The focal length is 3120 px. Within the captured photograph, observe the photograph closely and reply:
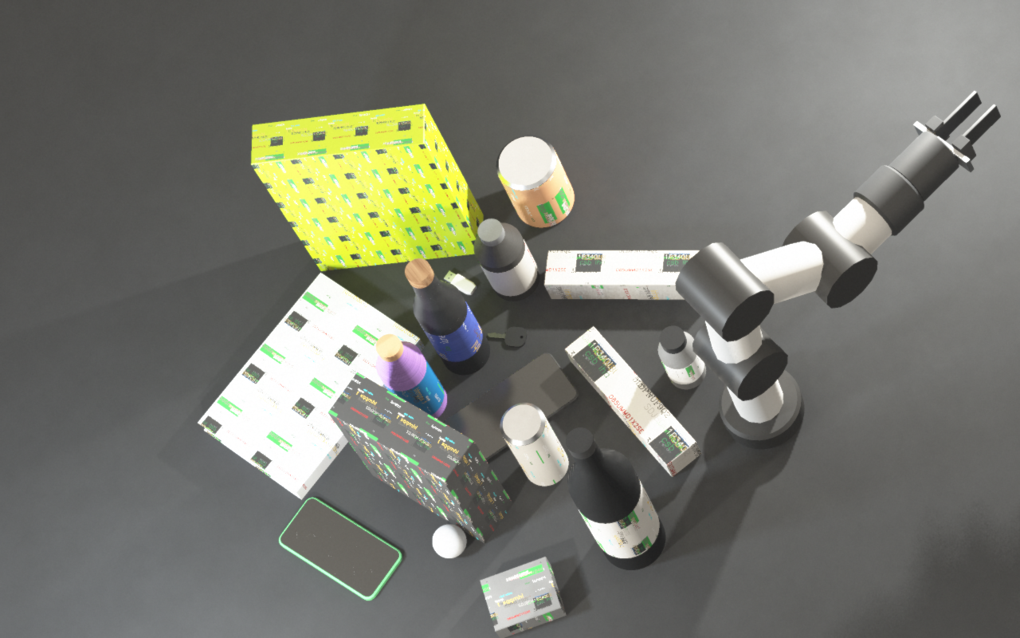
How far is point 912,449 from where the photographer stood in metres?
3.584

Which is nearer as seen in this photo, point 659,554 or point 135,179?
point 659,554

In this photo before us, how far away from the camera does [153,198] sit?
3963 millimetres

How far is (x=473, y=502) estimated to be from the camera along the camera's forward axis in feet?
11.731

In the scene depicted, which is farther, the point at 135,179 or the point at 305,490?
the point at 135,179

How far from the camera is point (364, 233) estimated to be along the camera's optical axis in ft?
12.366

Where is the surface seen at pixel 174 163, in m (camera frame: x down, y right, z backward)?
(-0.199, -0.427, -3.979)

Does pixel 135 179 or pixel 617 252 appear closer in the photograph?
pixel 617 252

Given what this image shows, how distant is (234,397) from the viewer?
378.8 cm

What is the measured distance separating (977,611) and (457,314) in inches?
27.04

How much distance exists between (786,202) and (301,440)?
2.132ft

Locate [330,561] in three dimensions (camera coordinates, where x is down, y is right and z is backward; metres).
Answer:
(0.287, -0.212, -3.684)

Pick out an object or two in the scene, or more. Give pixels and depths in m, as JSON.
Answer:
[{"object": "key", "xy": [512, 336], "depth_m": 3.759}, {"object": "bottle", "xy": [680, 358], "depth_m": 3.613}]

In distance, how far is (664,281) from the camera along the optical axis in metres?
3.701

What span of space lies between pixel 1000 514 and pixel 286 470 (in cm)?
84.8

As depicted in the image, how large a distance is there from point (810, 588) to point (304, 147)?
0.768 meters

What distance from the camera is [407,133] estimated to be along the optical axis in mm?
3577

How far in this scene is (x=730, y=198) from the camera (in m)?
3.773
